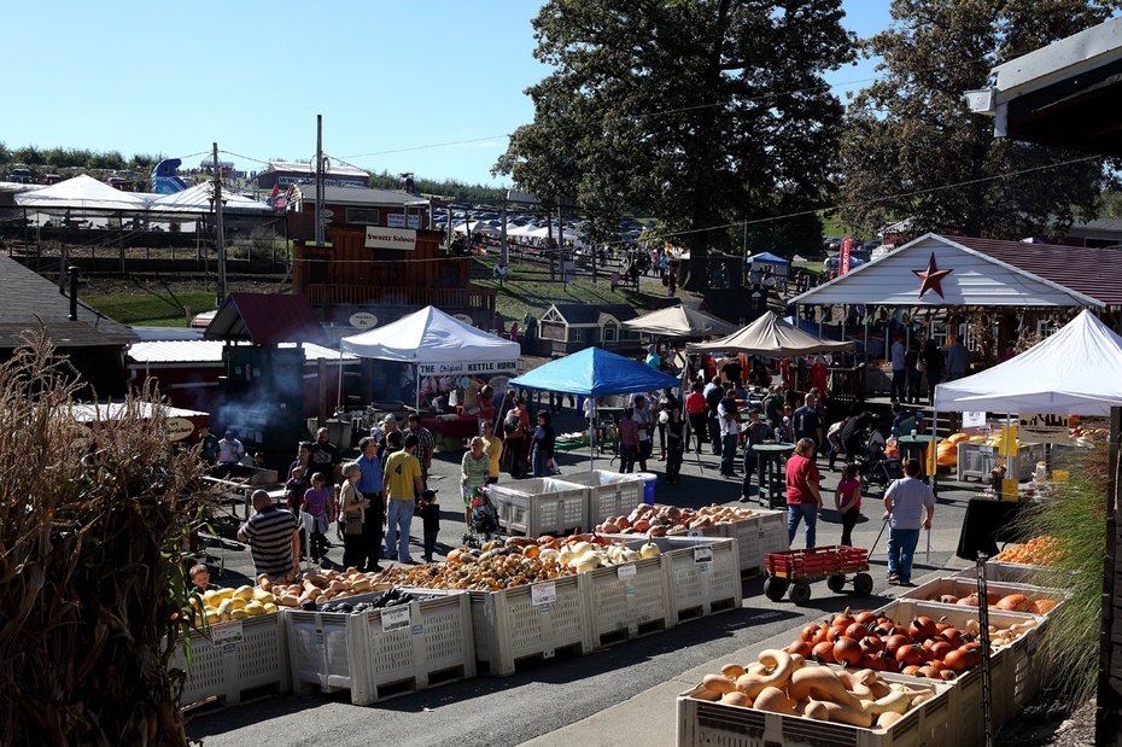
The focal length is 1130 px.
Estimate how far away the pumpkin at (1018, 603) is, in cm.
961.7
